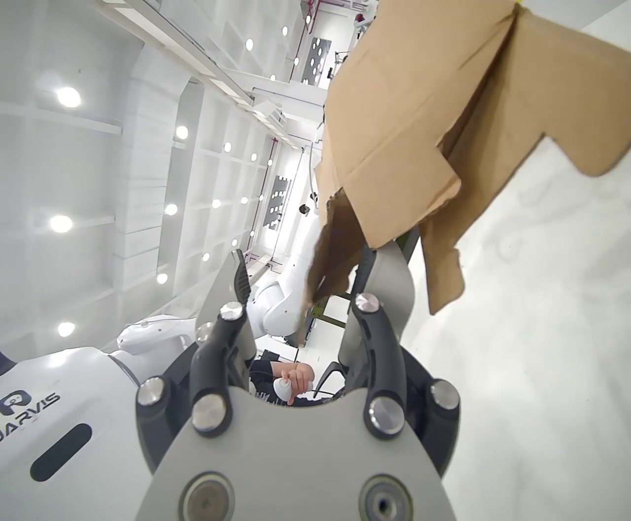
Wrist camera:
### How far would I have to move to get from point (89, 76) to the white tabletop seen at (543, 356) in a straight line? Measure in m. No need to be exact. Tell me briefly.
distance from point (89, 76) to the white tabletop seen at (543, 356) is roughly 5.1 meters

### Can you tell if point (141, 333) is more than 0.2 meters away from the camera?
Yes

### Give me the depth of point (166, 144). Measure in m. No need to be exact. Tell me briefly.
From where the picture was taken, point (166, 144) is about 4.1 meters away.

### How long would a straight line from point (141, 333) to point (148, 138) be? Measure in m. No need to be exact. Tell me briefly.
distance from point (141, 333) to point (148, 138) is roughly 4.5 meters

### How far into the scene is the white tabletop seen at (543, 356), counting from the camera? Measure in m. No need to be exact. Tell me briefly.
The white tabletop seen at (543, 356) is at a depth of 0.2 meters.

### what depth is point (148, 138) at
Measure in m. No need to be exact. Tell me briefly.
In this image, the depth of point (148, 138) is roughly 3.8 meters.

